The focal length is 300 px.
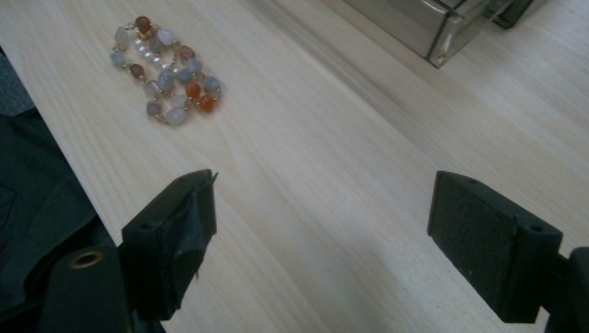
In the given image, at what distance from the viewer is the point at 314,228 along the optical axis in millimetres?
136

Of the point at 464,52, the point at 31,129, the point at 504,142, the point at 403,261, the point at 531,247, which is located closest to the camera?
the point at 531,247

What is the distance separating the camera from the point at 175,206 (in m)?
0.072

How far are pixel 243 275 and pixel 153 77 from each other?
0.403ft

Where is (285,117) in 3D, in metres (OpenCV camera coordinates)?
(-0.004, -0.026, 0.160)

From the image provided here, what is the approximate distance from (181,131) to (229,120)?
0.085ft

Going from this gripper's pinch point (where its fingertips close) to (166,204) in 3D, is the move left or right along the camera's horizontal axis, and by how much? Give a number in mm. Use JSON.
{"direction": "left", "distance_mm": 40}

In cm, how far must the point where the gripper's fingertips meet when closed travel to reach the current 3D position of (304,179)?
3.4

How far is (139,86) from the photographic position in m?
0.169

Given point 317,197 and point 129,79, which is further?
point 129,79

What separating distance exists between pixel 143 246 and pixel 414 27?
13.5 cm

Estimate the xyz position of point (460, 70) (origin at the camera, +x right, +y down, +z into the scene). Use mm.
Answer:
(95, -55, 171)

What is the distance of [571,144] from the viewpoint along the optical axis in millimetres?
152

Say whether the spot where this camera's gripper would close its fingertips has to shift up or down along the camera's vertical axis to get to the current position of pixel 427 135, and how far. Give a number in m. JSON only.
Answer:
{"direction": "up", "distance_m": 0.023}

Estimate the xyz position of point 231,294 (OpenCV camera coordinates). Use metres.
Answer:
(-0.026, 0.054, 0.126)

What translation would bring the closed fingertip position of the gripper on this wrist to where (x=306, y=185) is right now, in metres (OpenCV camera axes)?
(-0.003, 0.002, 0.032)

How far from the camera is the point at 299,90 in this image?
167 mm

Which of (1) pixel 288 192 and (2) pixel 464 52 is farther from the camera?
(2) pixel 464 52

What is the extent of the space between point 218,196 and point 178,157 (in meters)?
0.030

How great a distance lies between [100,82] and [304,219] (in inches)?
5.52

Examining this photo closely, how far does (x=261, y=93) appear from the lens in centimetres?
16.6

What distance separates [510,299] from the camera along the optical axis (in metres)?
0.067

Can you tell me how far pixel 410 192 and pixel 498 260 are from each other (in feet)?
0.242

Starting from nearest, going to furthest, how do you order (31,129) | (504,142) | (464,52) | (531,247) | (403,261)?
(531,247)
(403,261)
(504,142)
(464,52)
(31,129)

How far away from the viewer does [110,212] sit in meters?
0.141

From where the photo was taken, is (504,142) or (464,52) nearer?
(504,142)

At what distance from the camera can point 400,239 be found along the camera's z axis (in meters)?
0.134
